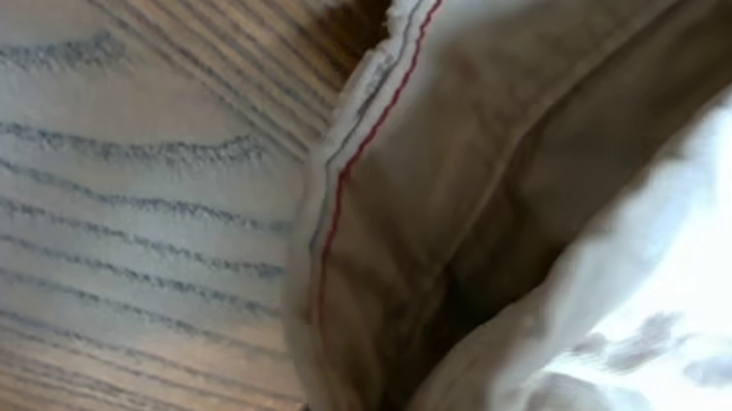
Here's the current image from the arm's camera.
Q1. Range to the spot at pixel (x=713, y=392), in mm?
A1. Estimated at 167 millimetres.

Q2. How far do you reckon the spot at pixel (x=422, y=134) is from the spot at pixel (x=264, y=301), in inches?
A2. I'd say 2.1 inches.

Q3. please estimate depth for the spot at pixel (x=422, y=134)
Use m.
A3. 0.127 metres from the camera.

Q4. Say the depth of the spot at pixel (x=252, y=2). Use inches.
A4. Depth: 4.4 inches.

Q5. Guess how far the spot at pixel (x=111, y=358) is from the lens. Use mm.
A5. The depth is 149 millimetres.

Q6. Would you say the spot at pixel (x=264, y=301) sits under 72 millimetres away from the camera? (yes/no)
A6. no

